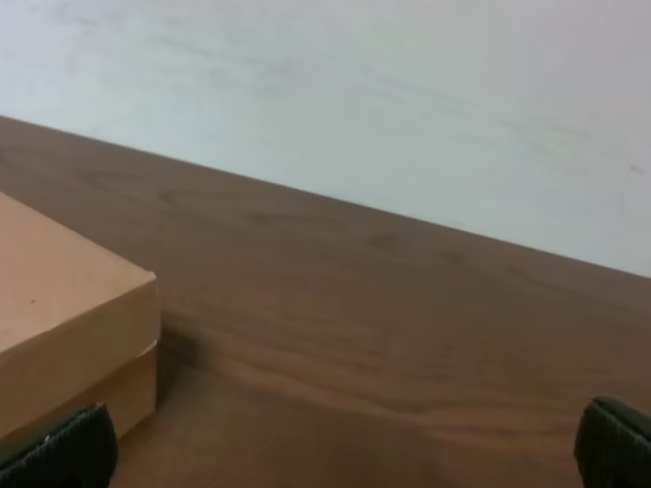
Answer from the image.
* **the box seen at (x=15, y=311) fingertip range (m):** 0.17
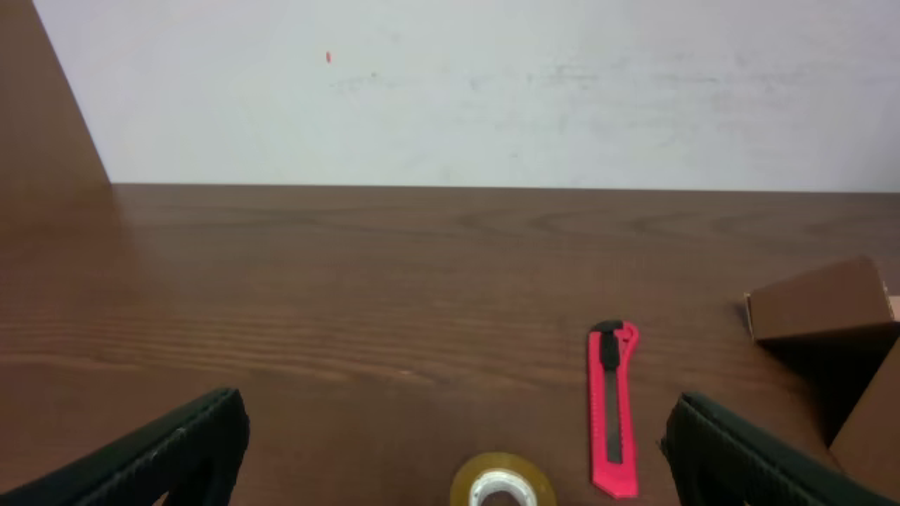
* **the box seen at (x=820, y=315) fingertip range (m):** 0.29
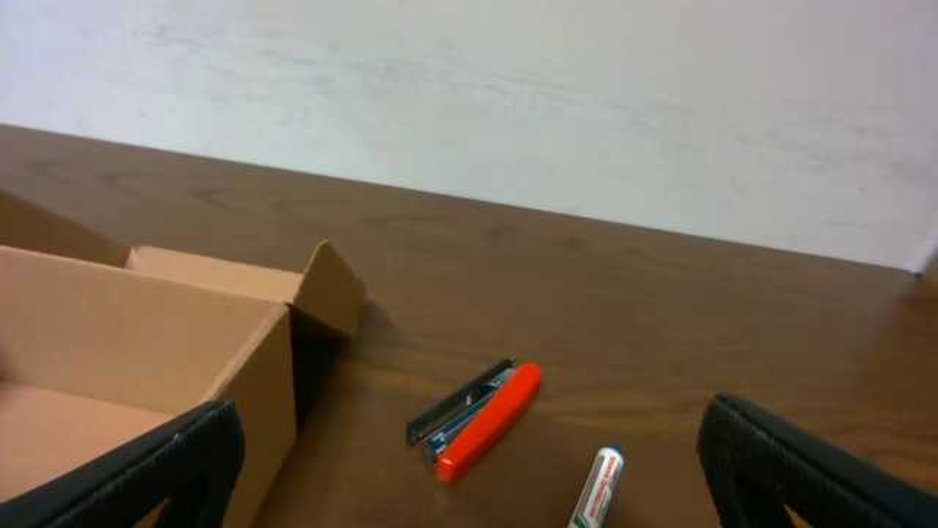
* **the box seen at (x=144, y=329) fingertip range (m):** 0.23
